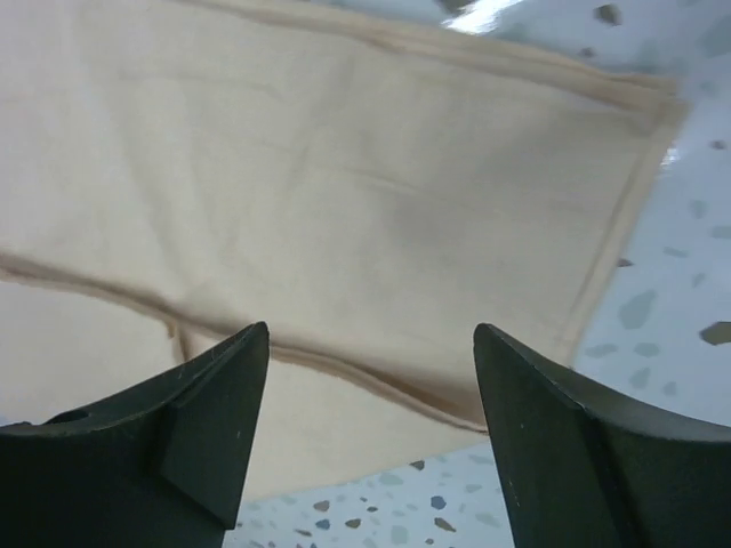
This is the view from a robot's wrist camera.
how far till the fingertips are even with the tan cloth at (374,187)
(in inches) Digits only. 4
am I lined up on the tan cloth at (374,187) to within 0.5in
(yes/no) No
